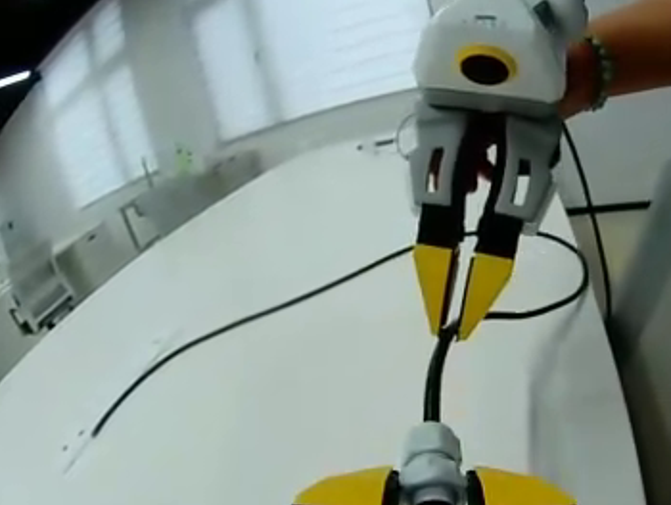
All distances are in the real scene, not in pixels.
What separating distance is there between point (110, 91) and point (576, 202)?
4.246 meters

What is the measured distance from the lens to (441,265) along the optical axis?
0.208 meters

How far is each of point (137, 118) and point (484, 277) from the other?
4.017 meters

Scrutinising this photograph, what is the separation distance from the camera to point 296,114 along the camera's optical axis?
2.801 m

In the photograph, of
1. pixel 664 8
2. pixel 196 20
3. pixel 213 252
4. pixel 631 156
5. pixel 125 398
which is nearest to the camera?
pixel 664 8

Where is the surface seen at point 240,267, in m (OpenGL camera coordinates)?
(-0.187, -0.027, -0.780)

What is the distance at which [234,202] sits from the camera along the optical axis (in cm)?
147.5

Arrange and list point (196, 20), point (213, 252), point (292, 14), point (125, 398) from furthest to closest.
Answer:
point (196, 20) → point (292, 14) → point (213, 252) → point (125, 398)

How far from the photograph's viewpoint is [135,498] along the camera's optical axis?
0.307m

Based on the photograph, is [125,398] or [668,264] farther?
[125,398]

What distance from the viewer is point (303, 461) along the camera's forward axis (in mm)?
299

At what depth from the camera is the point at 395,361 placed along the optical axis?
378 mm

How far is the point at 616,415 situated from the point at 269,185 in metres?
1.483

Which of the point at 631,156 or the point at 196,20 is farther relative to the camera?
the point at 196,20

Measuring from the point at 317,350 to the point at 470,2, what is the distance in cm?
37.1

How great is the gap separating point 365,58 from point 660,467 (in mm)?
2683

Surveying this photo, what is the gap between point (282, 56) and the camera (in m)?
2.659

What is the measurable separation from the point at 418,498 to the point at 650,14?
341mm

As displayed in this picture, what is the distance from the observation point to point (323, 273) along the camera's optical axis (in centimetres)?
62.6

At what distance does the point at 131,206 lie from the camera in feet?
11.103

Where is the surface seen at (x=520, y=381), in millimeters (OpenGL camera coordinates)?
(150, -106, -297)

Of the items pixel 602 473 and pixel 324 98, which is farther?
pixel 324 98

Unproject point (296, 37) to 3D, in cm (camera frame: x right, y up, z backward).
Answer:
(-34.5, 149.3, -256.4)
